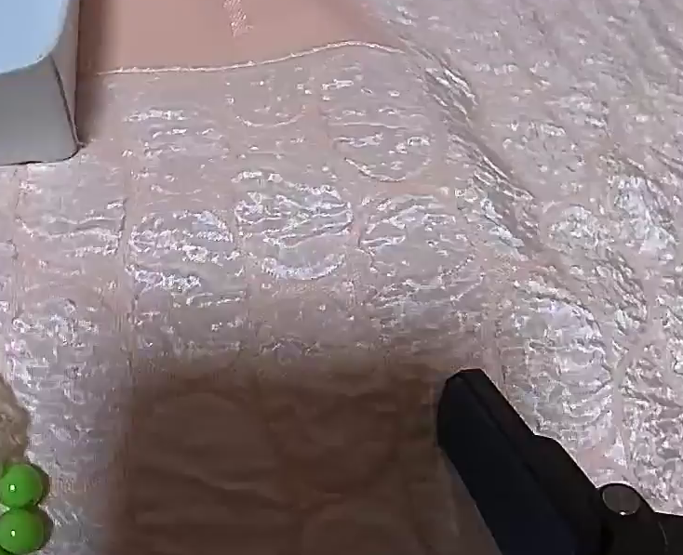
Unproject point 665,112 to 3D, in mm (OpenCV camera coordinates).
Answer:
(131, -57, 192)

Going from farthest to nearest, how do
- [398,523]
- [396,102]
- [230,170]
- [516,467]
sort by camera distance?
[396,102] > [230,170] > [398,523] > [516,467]

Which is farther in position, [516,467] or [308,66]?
[308,66]

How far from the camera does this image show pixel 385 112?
0.160 m

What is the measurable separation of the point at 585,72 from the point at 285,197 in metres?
0.131

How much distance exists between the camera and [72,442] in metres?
0.104

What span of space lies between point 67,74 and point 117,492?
0.326ft

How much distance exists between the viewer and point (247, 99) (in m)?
0.154

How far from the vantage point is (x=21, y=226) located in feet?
0.406

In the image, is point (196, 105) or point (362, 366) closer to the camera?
point (362, 366)

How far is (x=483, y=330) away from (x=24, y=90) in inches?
4.75

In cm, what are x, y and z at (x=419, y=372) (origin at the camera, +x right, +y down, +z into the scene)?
(1.8, 2.1, 12.5)

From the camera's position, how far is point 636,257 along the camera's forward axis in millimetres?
153

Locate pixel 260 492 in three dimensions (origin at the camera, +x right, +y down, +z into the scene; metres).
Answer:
(-0.014, 0.042, 0.107)

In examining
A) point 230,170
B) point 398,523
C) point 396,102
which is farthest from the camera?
point 396,102

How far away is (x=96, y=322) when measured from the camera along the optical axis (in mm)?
117

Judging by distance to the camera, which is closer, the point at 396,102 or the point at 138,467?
the point at 138,467

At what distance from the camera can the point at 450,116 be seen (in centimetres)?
16.5

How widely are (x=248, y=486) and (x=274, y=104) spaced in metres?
0.101

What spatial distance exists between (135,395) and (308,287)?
4.5 cm

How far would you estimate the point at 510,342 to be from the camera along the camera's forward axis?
0.132 meters

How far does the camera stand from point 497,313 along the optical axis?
135 millimetres

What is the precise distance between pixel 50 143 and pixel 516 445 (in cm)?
12.6
